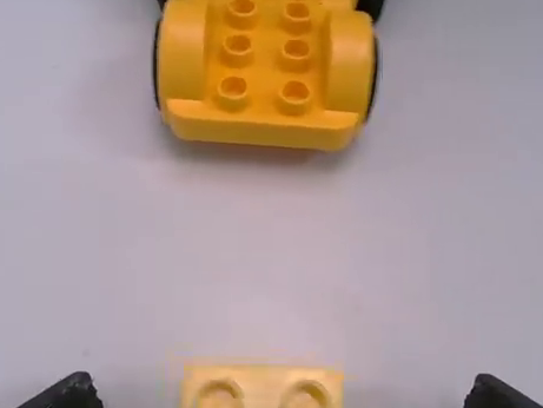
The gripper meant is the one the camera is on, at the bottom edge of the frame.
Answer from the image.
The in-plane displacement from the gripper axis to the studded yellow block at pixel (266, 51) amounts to 4 millimeters to the left and 62 millimeters up.
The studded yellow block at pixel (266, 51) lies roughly 89 millimeters from the fingertips.
